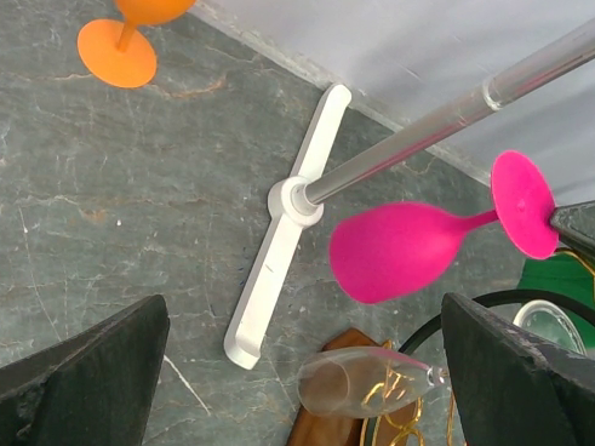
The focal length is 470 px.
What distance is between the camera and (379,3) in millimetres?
501

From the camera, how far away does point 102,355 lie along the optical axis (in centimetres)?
10.4

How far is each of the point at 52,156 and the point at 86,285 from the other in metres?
0.12

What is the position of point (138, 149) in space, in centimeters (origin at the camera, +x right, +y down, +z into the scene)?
(-15.0, -6.9, 45.4)

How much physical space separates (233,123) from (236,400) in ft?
0.95

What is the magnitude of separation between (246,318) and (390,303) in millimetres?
219

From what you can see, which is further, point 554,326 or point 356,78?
point 356,78

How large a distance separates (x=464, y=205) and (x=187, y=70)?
17.60 inches

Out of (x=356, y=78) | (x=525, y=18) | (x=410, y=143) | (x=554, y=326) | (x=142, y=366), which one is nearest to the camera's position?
(x=142, y=366)

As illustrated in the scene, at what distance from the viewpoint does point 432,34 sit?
526 mm

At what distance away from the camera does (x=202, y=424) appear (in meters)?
0.41

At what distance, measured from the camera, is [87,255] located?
40.0 cm

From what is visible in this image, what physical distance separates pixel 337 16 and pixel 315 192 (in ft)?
0.67

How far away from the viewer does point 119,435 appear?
0.11 m

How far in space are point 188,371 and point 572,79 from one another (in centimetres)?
53.6

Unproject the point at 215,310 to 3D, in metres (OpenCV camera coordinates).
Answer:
(-0.078, 0.083, 0.446)

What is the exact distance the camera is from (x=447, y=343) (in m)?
0.14

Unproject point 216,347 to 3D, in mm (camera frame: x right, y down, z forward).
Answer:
(-75, 115, 435)

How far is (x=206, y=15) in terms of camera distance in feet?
1.78

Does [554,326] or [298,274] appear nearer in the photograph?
[554,326]

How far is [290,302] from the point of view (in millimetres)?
494

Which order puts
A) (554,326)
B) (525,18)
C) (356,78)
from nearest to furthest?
1. (554,326)
2. (525,18)
3. (356,78)

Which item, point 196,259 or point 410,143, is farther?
point 196,259
